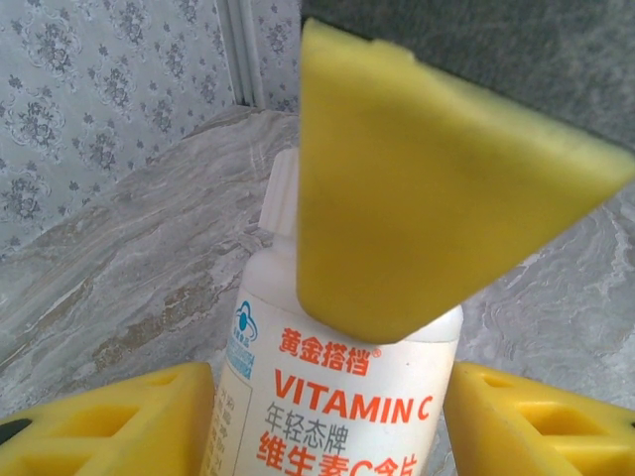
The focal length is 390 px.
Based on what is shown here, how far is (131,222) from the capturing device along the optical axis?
451mm

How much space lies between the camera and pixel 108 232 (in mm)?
440

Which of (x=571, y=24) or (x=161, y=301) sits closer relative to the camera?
(x=571, y=24)

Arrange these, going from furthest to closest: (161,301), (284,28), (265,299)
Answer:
(284,28), (161,301), (265,299)

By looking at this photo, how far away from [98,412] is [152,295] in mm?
320

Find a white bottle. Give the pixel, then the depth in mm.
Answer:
(347, 421), 58 mm

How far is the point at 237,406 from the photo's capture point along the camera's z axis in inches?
2.58

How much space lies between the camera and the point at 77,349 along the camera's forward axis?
323 millimetres

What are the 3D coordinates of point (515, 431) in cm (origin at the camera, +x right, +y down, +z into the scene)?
(3.1, 3.1, 6.2)

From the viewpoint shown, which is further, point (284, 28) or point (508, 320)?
point (284, 28)

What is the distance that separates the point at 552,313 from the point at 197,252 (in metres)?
0.340

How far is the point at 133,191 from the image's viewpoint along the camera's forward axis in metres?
0.501

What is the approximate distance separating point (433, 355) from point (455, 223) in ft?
0.094

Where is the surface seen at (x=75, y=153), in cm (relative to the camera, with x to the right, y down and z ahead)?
(-30.7, -10.7, 48.1)

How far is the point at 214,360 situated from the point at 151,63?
452mm

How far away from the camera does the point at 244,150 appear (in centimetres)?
56.9

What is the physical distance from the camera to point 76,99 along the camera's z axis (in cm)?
46.7

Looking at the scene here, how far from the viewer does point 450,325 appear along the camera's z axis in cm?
6.2
